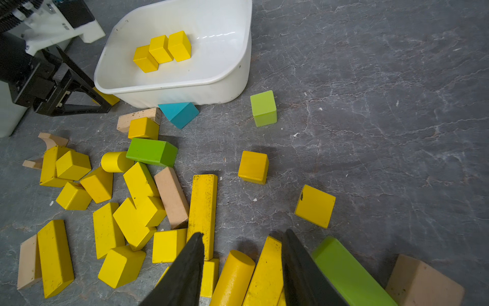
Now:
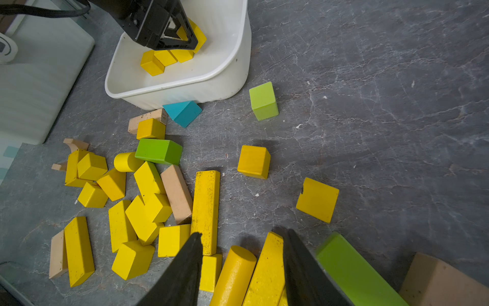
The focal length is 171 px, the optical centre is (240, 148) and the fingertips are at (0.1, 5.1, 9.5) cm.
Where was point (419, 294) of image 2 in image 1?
[404, 291]
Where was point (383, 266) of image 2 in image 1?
[371, 267]
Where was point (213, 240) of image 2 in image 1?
[210, 245]
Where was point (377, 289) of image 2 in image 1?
[369, 288]
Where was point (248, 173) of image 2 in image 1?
[248, 178]
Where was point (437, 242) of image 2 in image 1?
[416, 245]
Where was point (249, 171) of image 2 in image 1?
[250, 177]
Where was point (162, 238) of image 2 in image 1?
[157, 243]
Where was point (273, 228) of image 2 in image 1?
[271, 233]
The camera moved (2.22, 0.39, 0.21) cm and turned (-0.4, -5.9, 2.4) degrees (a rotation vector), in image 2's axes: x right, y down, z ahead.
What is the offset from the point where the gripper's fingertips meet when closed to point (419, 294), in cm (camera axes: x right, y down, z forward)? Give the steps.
Match in image 1: (404, 291)
Lens distortion: small
With the camera's turn undone = (404, 291) rotated by (0.4, 5.9, -2.4) degrees = (447, 297)
Disparity in x = 447 − 419 = 28 px
Pixels from centre = 447 − 240 = 207 px
Depth = (focal length × move right − pixels from centre × move ahead) ÷ disparity = (171 × 2.22 − 207 × 0.21) ÷ 28 = (379.62 − 43.47) ÷ 28 = 336.15 ÷ 28 = 12.0 cm
Right of the camera ≈ 12.6 cm
Down from the camera ≈ 9.6 cm
From the fingertips = (right, down, depth) − fingertips = (12.6, 9.6, 12.0) − (0.1, 5.1, 9.5) = (12.5, 4.5, 2.5) cm
Between the fingers? no
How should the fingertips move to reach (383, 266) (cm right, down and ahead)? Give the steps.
Match in image 1: (371, 267)
Lens distortion: small
With the camera's turn undone = (371, 267) rotated by (0.4, 5.9, -2.4) degrees = (406, 270)
Disparity in x = 406 − 383 = 23 px
Pixels from centre = 406 − 240 = 166 px
Depth = (focal length × move right − pixels from centre × move ahead) ÷ disparity = (171 × 2.22 − 166 × 0.21) ÷ 23 = (379.62 − 34.86) ÷ 23 = 344.76 ÷ 23 = 15.0 cm
Right of the camera ≈ 12.6 cm
Down from the camera ≈ 9.7 cm
From the fingertips = (right, down, depth) − fingertips = (12.6, 9.7, 15.0) − (0.1, 5.1, 9.5) = (12.5, 4.6, 5.5) cm
Between the fingers? no
